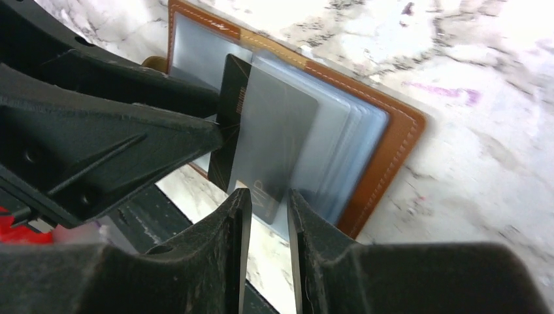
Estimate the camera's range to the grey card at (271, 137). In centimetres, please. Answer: 15.0 cm or so.
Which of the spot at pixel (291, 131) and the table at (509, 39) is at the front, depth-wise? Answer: The table at (509, 39), it seems.
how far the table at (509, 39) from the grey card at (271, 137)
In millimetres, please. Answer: Around 102 mm.
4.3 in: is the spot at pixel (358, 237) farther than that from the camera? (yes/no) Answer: Yes
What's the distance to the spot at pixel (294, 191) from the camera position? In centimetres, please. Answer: The spot at pixel (294, 191) sits about 13.4 cm away.
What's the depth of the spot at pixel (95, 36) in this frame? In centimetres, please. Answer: I'd estimate 24.6 cm.
